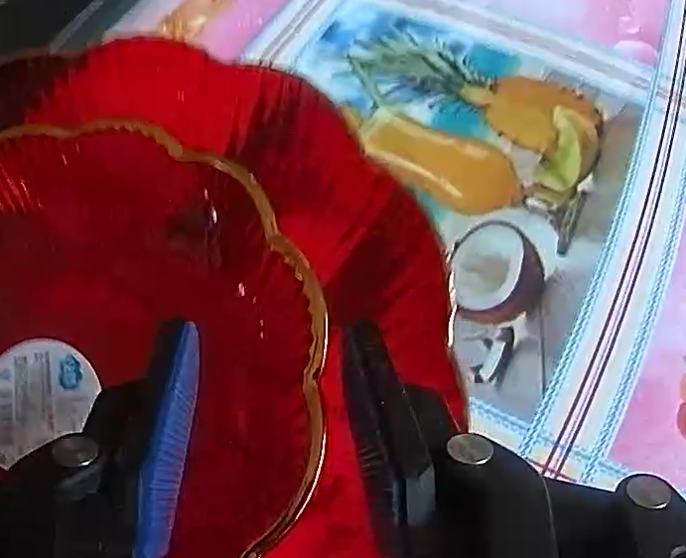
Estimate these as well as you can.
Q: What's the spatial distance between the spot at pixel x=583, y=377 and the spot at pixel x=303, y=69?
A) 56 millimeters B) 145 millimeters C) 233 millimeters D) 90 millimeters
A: B
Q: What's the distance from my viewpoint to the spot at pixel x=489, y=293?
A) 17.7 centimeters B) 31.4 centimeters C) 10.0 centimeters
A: A
